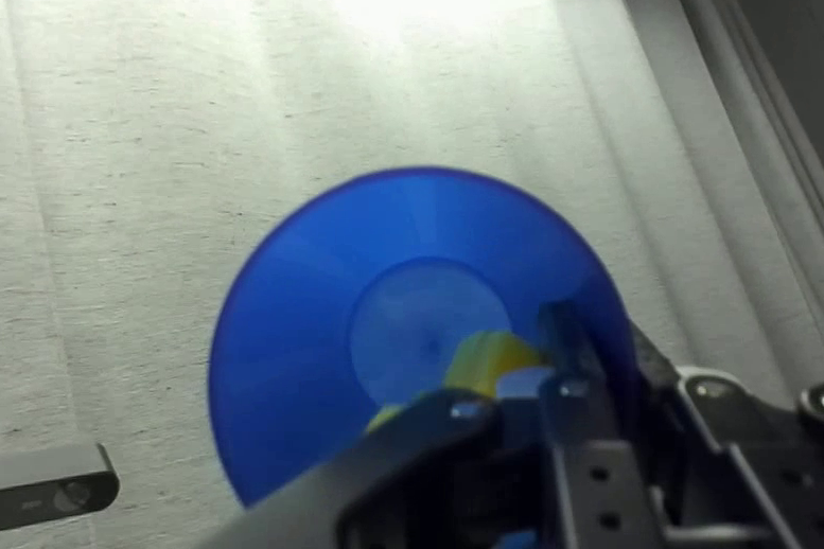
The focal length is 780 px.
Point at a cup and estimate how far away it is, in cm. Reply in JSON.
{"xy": [320, 296], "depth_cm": 17.1}
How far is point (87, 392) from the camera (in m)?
1.066
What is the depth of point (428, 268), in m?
0.174
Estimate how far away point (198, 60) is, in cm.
136.2
